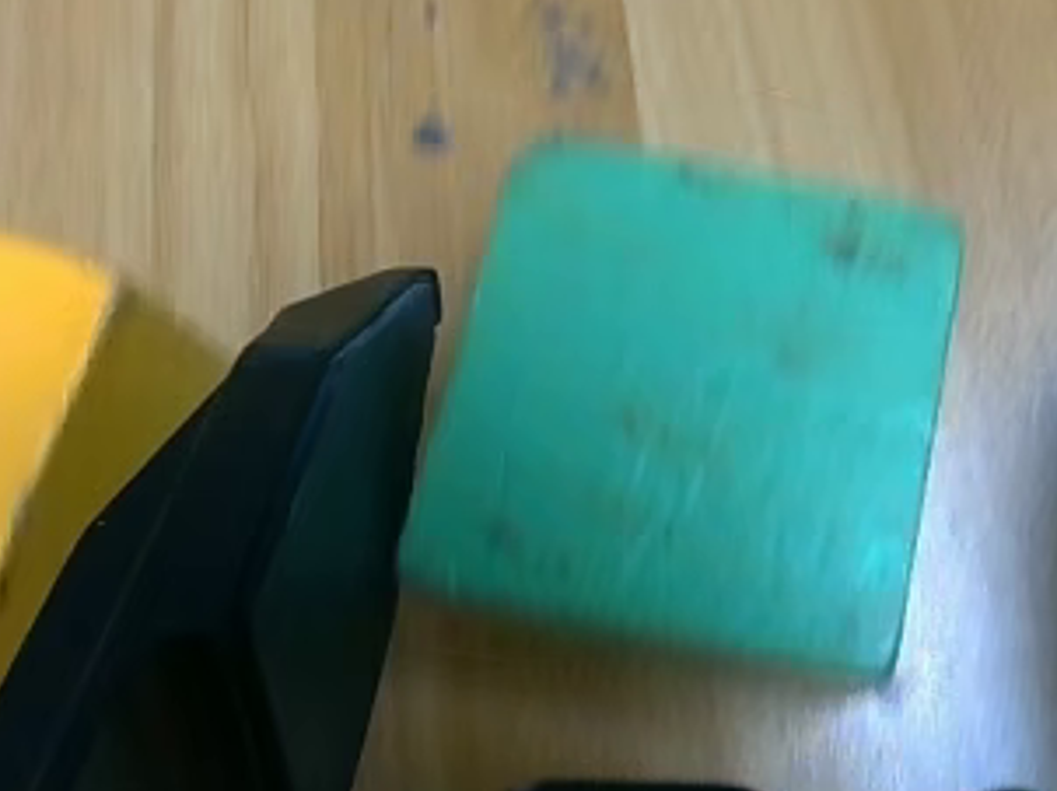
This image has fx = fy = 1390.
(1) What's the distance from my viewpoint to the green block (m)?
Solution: The depth is 0.110 meters.
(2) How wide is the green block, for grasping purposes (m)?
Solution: My estimate is 0.039 meters.
